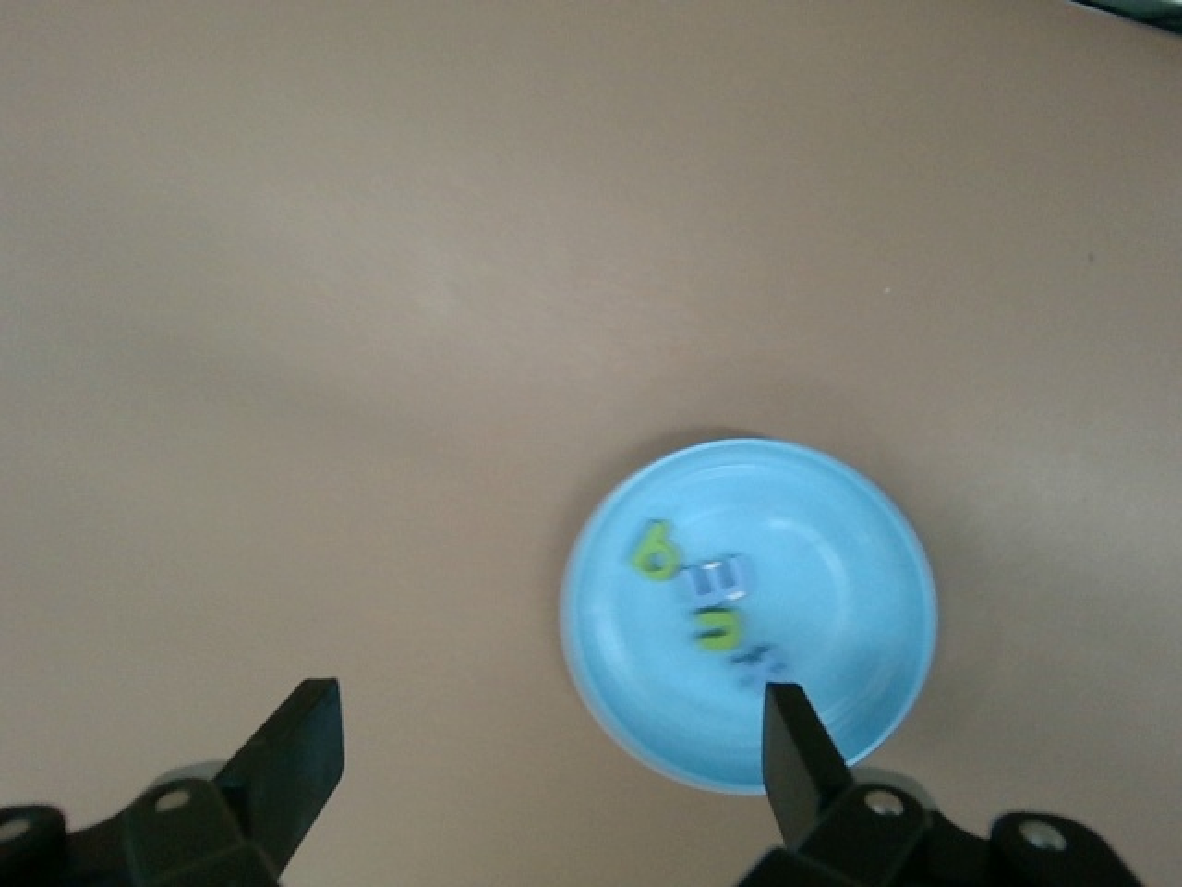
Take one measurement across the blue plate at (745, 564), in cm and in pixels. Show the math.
Real size ≈ 20.5 cm
Edge pixels: (569, 668), (924, 557)
Apparent size = √((924 − 569)² + (668 − 557)²) = 372 px
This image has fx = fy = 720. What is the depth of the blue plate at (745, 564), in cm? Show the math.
Distance from the camera = focal length × real size / apparent size = 720 × 20.5 / 372 = 39.7 cm
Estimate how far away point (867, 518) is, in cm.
39.3
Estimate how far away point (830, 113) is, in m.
0.394
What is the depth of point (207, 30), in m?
0.434
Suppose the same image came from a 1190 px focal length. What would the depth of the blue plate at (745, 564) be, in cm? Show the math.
Distance from the camera = focal length × real size / apparent size = 1190 × 20.5 / 372 = 65.6 cm
